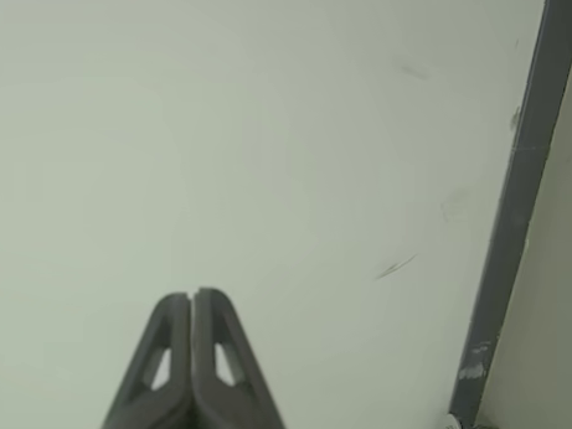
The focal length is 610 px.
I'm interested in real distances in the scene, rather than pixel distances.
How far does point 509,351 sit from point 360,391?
0.670 feet

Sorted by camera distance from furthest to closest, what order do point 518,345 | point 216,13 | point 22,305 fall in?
1. point 518,345
2. point 22,305
3. point 216,13

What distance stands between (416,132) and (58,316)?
1.537 ft

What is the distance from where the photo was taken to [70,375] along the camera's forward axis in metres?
0.776

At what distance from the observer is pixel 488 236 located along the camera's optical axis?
2.734 feet

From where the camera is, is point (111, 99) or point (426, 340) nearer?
point (111, 99)

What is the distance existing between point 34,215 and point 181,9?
0.267 m

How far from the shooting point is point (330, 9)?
63.8 cm

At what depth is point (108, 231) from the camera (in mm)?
688

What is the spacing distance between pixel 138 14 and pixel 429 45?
29.6 cm

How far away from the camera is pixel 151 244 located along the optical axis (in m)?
0.712

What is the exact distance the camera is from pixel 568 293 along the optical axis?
0.770 metres

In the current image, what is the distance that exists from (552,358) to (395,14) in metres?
0.453

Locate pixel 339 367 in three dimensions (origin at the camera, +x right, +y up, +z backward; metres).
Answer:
(0.075, -0.217, -0.887)

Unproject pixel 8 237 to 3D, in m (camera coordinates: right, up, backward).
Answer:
(-0.310, -0.023, -0.657)

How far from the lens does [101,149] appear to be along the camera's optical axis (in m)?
0.639

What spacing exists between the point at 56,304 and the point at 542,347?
603 millimetres

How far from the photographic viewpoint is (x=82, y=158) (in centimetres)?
63.7

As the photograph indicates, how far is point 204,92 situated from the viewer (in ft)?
2.104

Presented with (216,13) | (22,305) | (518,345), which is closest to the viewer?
(216,13)

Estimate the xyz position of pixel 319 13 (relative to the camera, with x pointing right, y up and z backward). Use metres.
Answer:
(0.029, 0.192, -0.637)

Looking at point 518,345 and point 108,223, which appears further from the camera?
point 518,345
